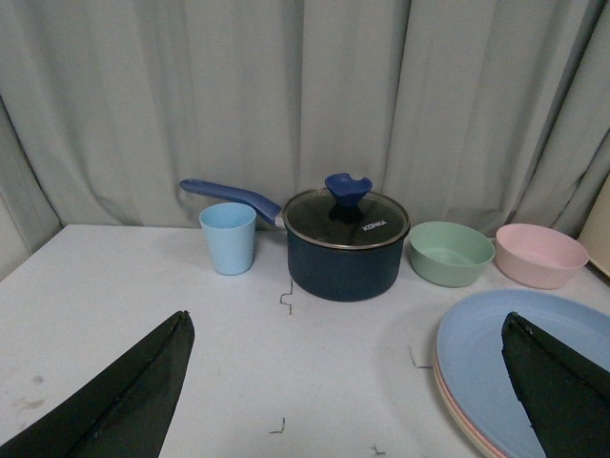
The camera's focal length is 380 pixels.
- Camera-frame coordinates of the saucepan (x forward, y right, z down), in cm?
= (46.8, 4.1, 4.3)
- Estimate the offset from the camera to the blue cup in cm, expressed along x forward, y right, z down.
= (56.2, -10.7, -2.6)
